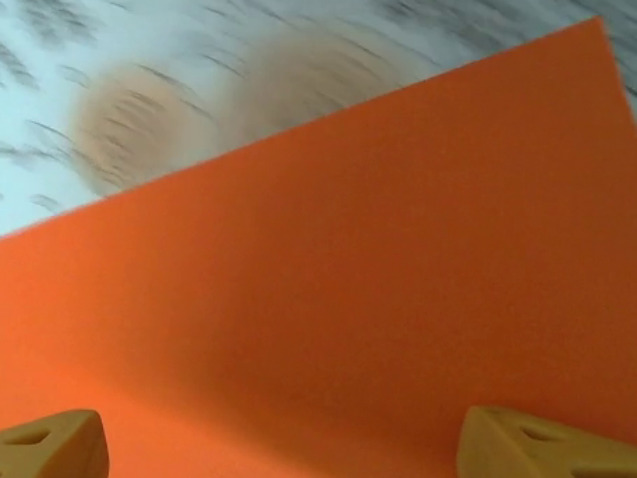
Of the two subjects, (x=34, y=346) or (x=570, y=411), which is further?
(x=34, y=346)

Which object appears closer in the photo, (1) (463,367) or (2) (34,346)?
(1) (463,367)

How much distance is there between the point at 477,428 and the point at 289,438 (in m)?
0.04

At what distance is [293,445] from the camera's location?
0.11 metres

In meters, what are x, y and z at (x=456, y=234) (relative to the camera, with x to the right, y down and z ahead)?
(0.023, -0.001, 0.095)

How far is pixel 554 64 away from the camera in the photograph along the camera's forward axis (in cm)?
9.1

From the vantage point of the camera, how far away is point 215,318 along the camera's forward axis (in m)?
0.11

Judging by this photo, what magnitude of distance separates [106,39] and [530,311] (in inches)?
4.02

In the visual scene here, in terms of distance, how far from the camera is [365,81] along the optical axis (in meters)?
0.10

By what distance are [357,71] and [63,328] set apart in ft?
0.28

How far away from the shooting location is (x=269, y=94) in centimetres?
10.7

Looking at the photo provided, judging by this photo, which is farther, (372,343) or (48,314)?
(48,314)

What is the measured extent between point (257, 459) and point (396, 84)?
77 mm

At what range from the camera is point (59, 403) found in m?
0.12

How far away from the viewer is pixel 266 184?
10.6 cm

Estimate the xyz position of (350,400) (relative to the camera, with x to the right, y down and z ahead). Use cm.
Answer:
(0.6, 3.0, 10.2)

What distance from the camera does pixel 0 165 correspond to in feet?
0.42

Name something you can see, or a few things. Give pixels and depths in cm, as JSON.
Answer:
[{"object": "sheet", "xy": [294, 282], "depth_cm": 10.4}]
